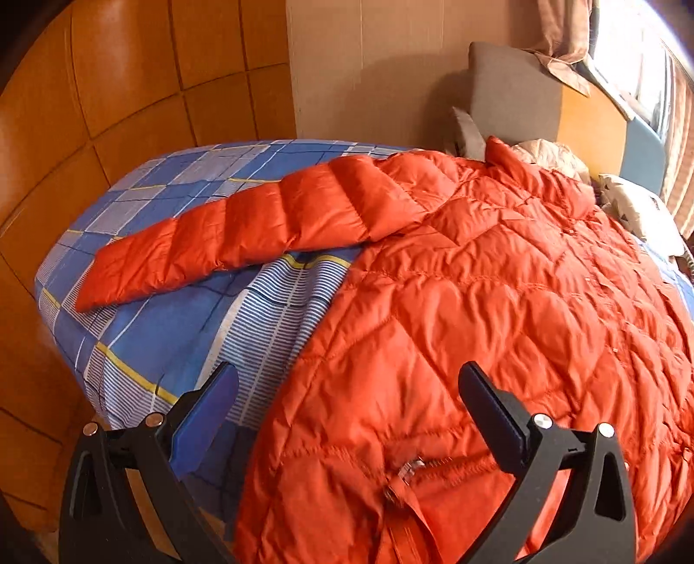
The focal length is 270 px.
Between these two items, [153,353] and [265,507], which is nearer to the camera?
[265,507]

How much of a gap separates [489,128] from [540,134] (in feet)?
0.724

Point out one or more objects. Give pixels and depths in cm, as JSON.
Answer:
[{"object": "blue checked bedsheet", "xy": [143, 347], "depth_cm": 19.0}, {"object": "grey headboard", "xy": [515, 95], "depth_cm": 64.9}]

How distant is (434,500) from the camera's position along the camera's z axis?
0.098 meters

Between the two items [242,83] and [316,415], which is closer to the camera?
[316,415]

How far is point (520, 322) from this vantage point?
0.165 meters

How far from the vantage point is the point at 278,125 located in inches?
48.00

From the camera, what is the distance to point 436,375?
0.497 ft

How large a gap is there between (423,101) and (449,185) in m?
1.163

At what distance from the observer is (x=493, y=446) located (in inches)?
2.81

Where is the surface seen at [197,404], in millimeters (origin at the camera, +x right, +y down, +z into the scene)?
(-51, 39, 75)

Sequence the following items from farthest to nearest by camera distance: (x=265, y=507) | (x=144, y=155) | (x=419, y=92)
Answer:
(x=419, y=92) → (x=144, y=155) → (x=265, y=507)

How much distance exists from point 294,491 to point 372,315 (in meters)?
0.118

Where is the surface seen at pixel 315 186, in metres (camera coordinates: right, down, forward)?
(-0.034, -0.114, 0.277)

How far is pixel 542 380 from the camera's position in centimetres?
13.7

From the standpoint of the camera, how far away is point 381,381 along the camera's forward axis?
0.471ft

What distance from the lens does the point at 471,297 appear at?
0.595 feet

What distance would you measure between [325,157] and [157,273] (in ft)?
1.040
